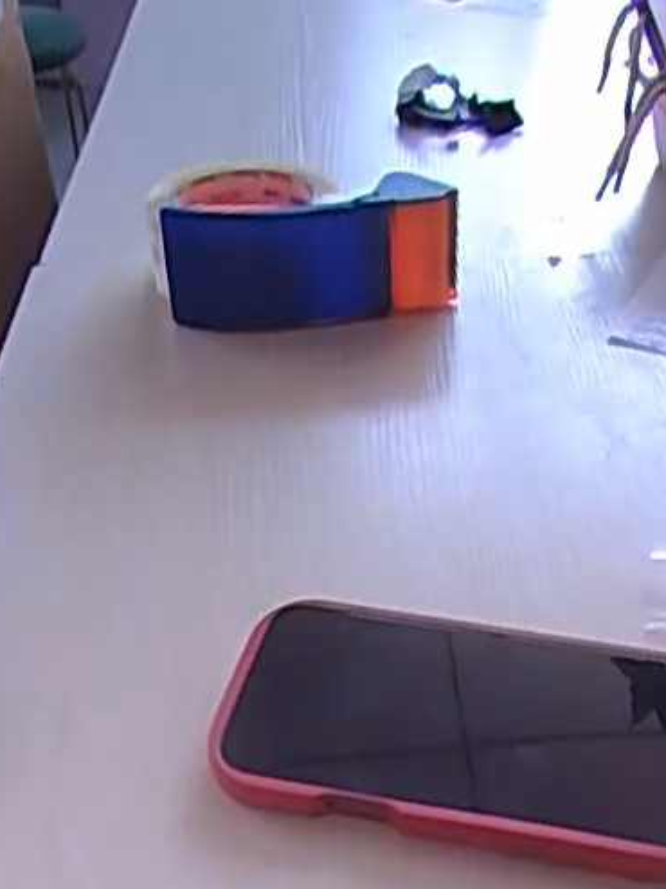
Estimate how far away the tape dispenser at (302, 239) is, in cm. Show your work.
Endpoints: (152, 249), (458, 249)
Actual size ≈ 15.7 cm
Apparent size = 458 − 152 = 306 px
Focal length ≈ 1190 px
Distance from the camera = focal length × actual size ÷ apparent size = 1190 × 15.7 ÷ 306 = 61.1 cm
